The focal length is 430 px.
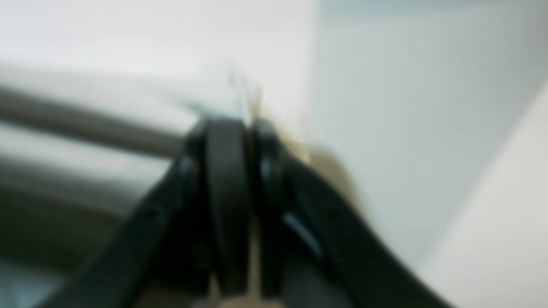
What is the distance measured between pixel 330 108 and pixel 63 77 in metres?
0.130

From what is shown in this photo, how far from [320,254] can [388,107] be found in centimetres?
16.8

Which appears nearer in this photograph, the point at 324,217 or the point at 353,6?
the point at 324,217

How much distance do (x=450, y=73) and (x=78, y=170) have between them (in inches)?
7.85

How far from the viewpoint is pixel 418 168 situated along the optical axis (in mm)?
218

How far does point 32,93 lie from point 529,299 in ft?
0.796

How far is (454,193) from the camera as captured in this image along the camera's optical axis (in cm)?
21.5

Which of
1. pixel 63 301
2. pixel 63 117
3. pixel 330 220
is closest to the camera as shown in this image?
pixel 63 301

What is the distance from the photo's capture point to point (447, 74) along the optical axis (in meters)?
0.244

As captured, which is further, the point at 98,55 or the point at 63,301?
the point at 98,55

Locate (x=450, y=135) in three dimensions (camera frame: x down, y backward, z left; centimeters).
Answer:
(-0.9, -22.8, -9.2)

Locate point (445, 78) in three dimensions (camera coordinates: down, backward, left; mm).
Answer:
(-41, -243, -94)

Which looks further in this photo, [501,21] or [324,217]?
[501,21]

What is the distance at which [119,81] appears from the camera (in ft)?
0.643

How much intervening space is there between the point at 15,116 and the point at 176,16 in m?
0.099

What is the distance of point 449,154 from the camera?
22.4cm

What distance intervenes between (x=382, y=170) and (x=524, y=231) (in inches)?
2.94

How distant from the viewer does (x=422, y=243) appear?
20.2 cm

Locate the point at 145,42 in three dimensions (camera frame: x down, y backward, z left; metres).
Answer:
(-0.058, -0.223, 0.067)

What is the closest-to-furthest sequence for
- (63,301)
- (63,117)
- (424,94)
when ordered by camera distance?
(63,301), (63,117), (424,94)

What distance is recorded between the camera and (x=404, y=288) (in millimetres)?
65

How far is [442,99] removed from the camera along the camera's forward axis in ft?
0.777

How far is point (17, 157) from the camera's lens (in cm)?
17.0
